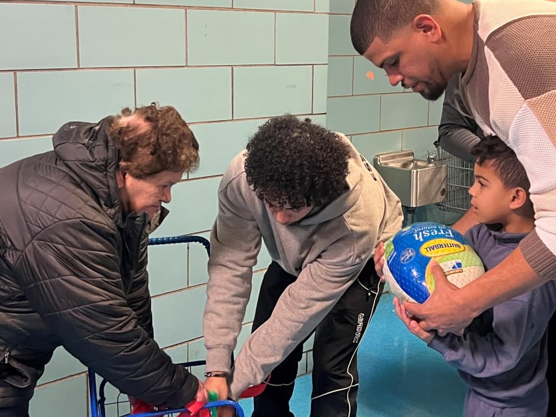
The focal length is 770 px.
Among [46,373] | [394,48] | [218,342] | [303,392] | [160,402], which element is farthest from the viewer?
[303,392]

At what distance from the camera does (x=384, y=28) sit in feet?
4.61

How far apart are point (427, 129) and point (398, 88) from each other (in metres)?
0.33

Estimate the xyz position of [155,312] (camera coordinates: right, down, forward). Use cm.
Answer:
(-41, 36, 269)

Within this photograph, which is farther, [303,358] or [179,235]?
[303,358]

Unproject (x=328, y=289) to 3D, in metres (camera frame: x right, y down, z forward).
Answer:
(0.13, 0.20, 1.94)

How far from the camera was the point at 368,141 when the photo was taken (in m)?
3.97

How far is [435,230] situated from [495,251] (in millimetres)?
139

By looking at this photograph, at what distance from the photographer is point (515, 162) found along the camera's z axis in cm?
153

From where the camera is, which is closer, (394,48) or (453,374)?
(394,48)

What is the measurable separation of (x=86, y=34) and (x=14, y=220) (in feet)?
3.16

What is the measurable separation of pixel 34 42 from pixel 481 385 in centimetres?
153

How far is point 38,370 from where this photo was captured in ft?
5.81

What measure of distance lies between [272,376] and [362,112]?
1954 mm

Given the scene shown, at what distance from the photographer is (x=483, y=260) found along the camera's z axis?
164 cm

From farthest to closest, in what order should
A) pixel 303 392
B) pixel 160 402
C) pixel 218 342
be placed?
pixel 303 392, pixel 218 342, pixel 160 402

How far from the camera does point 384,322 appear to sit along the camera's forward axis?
382 cm

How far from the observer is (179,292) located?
2.75m

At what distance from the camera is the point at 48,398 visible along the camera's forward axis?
97.8 inches

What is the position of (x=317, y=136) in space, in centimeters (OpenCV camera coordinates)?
(9, -16, 175)

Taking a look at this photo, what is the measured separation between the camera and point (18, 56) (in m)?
2.24

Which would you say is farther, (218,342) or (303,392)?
(303,392)

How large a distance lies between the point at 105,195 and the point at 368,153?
101 inches
